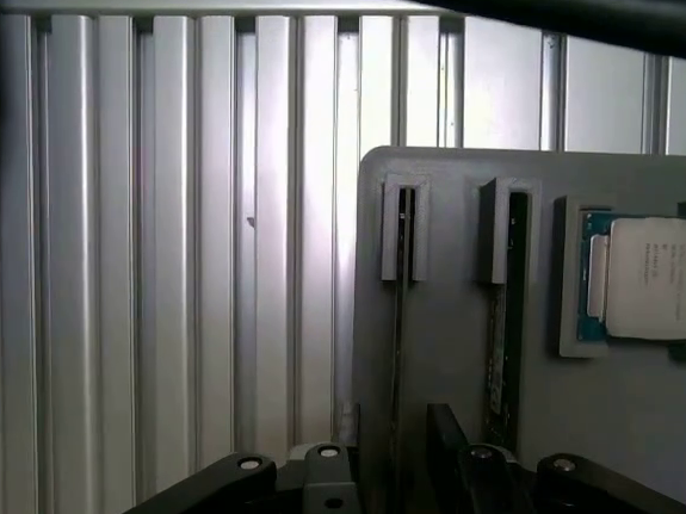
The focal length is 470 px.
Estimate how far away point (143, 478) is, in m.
0.188
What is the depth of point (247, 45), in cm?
18.4
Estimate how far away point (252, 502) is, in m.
0.096
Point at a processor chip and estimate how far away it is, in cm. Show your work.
Location: (662, 259)
Endpoints: (658, 339), (664, 218)
Size in pixels = sqrt((664 - 658)^2 + (339 - 218)^2) = 121 px
Actual size: about 4.2 cm
Distance = focal length * actual size / size in pixels = 470 * 4.2 / 121 = 16.3 cm
